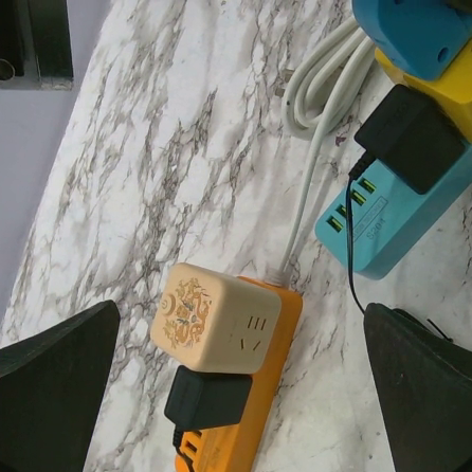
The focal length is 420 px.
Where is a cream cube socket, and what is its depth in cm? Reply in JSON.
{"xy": [215, 320], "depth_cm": 23.8}
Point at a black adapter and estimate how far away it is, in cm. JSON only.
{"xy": [407, 132], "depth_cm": 19.8}
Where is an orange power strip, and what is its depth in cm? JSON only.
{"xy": [221, 454], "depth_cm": 29.0}
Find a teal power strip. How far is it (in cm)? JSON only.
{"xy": [394, 216], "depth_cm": 24.4}
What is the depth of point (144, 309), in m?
0.428
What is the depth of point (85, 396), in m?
0.120
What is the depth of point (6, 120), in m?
0.597
